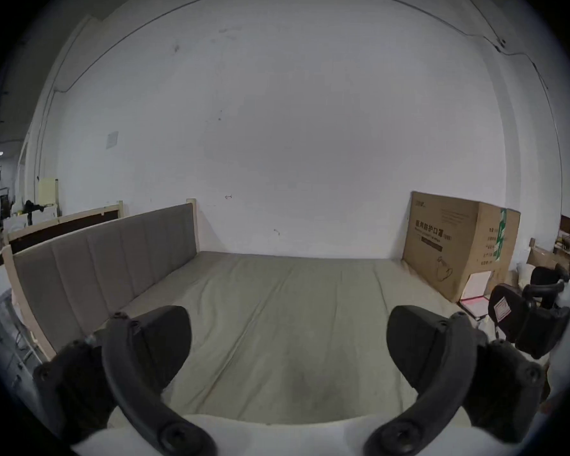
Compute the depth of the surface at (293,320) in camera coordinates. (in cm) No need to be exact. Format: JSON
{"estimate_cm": 60}
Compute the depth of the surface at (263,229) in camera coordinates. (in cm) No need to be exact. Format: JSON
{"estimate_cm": 120}
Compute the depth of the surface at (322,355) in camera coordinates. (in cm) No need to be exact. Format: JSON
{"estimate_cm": 44}
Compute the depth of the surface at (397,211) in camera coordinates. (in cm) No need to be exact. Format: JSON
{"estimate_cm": 109}
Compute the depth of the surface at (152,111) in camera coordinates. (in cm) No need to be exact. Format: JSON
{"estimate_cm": 104}
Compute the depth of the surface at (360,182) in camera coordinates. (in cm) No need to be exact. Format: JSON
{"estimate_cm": 107}
